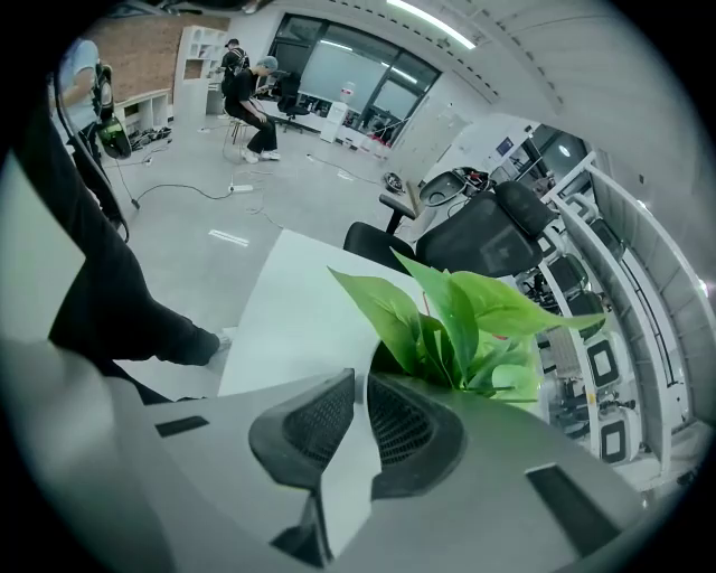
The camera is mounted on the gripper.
[request] How far is the surface at (x=299, y=319) from me, looking through this camera?
[a] 12.8 in [b] 9.1 in
[reply] b
[request] Is the surface at (x=262, y=368) at a shallower depth than the surface at (x=299, y=158)?
[a] No [b] Yes
[reply] b
[request] Can you tell if the surface at (x=281, y=319) is more than 19 in away from the camera?
[a] Yes [b] No
[reply] b
[request] what's the real distance the surface at (x=299, y=158) to the surface at (x=281, y=319)
[a] 63.5 in [b] 109.3 in [c] 36.9 in
[reply] b
